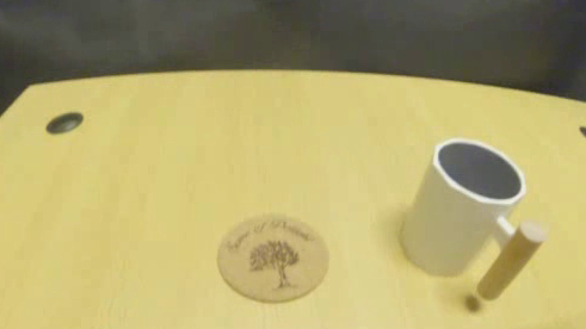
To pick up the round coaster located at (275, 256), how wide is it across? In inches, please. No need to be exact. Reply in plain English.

The breadth of the round coaster located at (275, 256) is about 4in.

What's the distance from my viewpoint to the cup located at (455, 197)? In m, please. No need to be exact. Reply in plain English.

The estimated depth of the cup located at (455, 197) from the camera is 0.27m.

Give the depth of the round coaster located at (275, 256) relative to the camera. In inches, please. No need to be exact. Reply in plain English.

The round coaster located at (275, 256) has a depth from the camera of 13in.

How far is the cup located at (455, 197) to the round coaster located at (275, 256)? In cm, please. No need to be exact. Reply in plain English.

The actual distance between the cup located at (455, 197) and the round coaster located at (275, 256) is close to 16cm.

